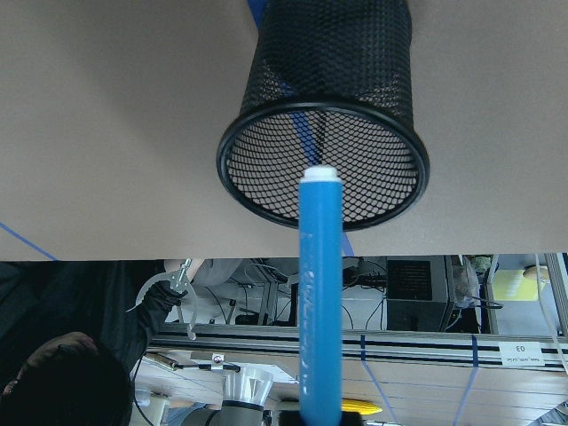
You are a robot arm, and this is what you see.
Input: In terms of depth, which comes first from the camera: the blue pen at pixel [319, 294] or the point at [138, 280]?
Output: The blue pen at pixel [319, 294] is closest.
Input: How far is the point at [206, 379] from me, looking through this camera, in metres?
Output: Close to 1.527 metres.
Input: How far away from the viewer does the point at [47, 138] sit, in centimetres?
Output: Roughly 34.5 centimetres.
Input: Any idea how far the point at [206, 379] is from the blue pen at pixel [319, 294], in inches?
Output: About 61.4 inches, straight-line.
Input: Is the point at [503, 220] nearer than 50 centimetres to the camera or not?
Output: yes
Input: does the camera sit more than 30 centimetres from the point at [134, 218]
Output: yes
